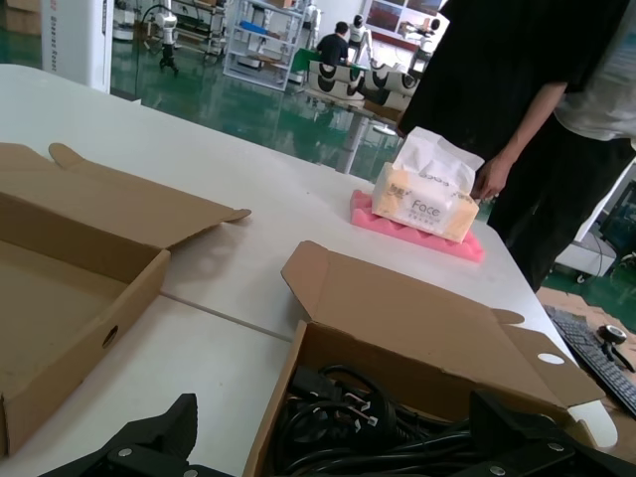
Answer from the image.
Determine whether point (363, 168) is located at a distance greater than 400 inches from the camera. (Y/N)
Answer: N
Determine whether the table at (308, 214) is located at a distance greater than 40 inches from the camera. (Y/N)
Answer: N
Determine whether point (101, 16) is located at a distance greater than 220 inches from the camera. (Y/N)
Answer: N
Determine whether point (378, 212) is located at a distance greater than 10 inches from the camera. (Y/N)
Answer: Y
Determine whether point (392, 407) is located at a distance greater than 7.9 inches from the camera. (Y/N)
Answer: Y
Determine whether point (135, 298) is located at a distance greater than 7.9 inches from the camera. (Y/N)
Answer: Y
